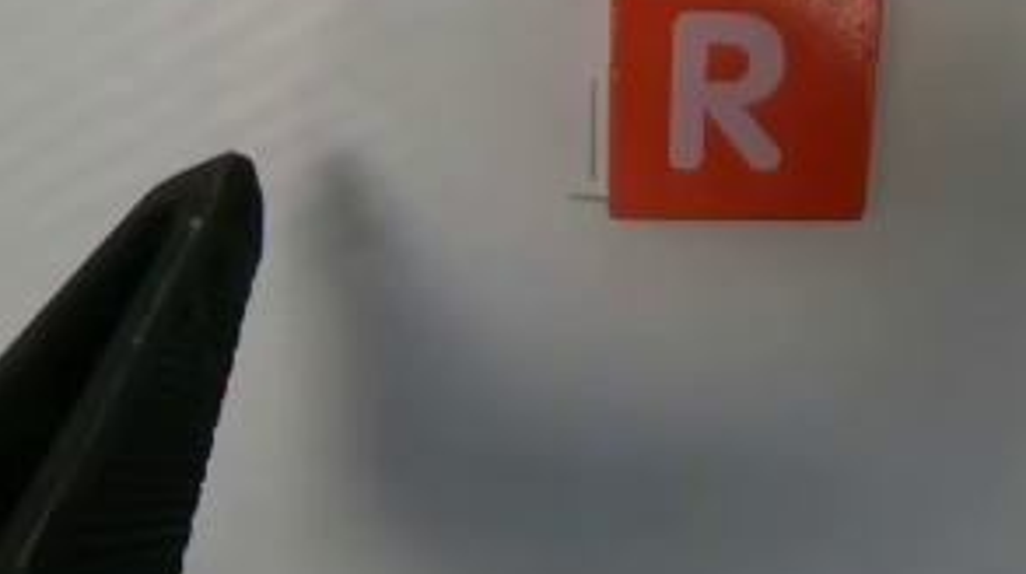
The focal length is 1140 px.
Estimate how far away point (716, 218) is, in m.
0.136
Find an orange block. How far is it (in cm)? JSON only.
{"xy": [744, 36], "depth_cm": 12.6}
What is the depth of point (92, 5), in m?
0.138
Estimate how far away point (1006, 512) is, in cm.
15.8
